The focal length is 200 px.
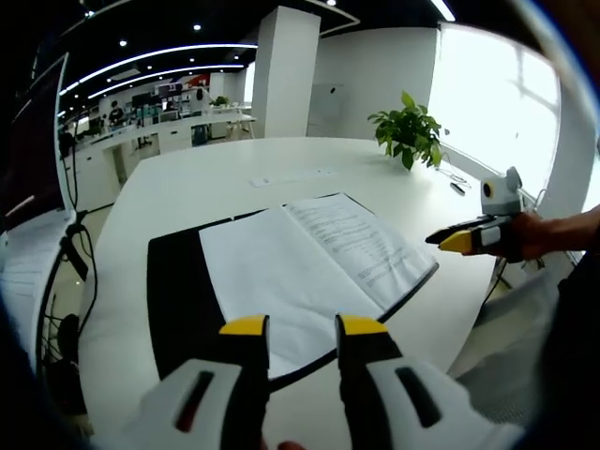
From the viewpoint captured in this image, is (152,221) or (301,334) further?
(152,221)

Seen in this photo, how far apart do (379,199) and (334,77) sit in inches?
129.59

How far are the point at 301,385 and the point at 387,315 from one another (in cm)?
15.2

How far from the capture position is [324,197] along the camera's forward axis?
1.603 feet

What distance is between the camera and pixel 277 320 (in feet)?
0.730

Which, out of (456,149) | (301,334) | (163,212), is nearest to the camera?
(301,334)

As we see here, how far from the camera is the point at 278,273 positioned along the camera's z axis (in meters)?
0.284

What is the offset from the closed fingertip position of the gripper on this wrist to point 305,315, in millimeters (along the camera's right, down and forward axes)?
(0, 55, 115)

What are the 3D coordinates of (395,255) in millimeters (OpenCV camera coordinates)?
(169, 55, 329)

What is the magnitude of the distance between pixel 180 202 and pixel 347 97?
10.348 ft

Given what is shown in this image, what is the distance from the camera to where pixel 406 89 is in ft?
6.159

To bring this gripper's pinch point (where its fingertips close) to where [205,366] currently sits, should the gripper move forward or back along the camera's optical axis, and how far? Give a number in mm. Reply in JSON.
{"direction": "back", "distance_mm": 65}

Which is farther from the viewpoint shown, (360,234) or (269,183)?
(269,183)

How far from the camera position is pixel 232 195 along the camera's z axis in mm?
469

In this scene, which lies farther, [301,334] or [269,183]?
[269,183]

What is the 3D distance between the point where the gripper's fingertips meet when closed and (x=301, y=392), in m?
0.124

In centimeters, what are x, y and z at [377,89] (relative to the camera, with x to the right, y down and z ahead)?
(108.1, -195.4, 220.0)

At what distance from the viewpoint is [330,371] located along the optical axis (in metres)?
0.175

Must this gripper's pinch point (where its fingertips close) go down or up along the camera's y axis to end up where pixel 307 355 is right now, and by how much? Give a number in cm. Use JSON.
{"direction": "down", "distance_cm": 8.8}

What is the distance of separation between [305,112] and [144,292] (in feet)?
10.292

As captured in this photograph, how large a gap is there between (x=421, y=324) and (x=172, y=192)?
635mm

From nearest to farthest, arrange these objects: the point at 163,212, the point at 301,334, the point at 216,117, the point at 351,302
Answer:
1. the point at 301,334
2. the point at 351,302
3. the point at 163,212
4. the point at 216,117

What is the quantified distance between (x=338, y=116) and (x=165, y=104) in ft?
12.873

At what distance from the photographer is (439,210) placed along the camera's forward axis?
1.765ft

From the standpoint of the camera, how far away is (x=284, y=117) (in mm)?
2611

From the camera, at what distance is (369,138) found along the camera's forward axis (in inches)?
102.52

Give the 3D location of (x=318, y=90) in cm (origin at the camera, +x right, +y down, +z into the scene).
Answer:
(29.4, -246.3, 299.7)
